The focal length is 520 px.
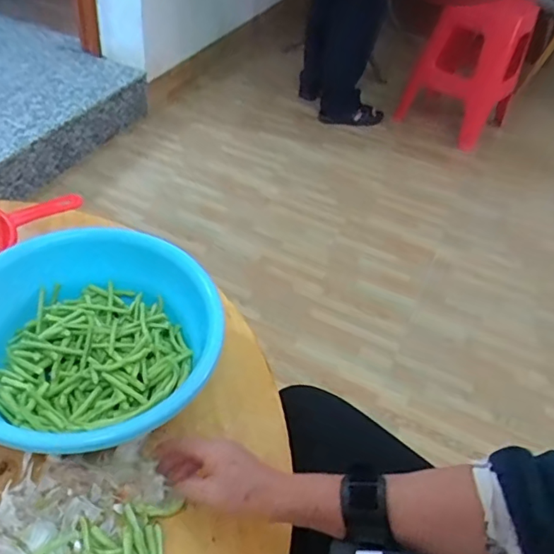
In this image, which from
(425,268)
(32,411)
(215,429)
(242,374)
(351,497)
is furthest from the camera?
(425,268)

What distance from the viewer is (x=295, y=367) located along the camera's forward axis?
1.210 m

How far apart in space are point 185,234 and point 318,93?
0.745m

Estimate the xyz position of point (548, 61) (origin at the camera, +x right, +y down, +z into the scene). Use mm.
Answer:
(929, -740, 1934)

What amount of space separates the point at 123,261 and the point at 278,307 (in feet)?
2.408

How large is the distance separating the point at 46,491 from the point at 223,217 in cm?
114.2

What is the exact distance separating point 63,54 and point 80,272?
1409 mm

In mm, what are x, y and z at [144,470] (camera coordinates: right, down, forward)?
(-136, 198, 516)

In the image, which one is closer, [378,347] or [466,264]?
[378,347]

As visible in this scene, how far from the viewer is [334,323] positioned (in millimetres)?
1310

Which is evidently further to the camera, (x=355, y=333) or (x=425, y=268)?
(x=425, y=268)

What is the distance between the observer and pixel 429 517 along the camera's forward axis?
0.402 metres

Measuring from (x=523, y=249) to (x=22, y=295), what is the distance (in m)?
1.413

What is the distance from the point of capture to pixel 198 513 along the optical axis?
50.3cm

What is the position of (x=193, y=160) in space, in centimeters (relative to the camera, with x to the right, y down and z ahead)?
(-27.1, -37.4, 169.7)

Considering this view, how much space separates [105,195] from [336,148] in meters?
0.804

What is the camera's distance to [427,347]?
1297 millimetres

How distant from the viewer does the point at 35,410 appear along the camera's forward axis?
515 mm

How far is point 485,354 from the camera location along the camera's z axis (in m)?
1.303

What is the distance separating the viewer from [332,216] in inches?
63.37

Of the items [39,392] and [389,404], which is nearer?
[39,392]

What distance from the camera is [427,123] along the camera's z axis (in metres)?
2.124

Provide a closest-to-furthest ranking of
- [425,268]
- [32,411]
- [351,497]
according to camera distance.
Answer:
1. [351,497]
2. [32,411]
3. [425,268]
